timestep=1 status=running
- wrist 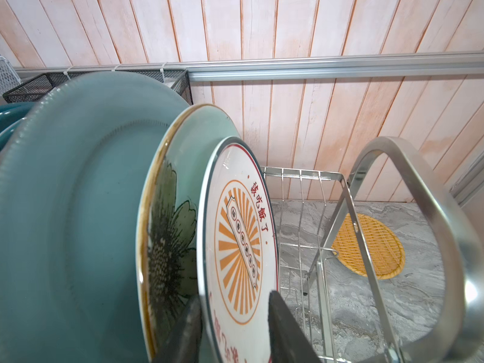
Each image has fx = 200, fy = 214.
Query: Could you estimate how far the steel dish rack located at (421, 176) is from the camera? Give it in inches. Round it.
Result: 5 inches.
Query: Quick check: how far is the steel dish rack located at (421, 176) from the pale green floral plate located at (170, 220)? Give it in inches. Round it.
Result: 6 inches.
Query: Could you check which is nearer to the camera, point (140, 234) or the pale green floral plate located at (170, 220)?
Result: Point (140, 234).
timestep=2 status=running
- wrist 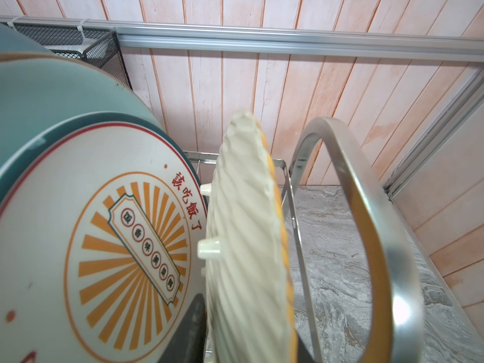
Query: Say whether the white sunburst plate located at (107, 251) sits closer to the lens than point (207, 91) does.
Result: Yes.
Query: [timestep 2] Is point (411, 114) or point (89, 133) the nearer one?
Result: Point (89, 133).
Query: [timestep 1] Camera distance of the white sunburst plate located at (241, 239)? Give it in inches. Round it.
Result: 7 inches.
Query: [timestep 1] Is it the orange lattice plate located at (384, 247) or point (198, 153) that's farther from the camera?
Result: The orange lattice plate located at (384, 247).
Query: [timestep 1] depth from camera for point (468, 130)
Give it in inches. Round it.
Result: 21 inches.
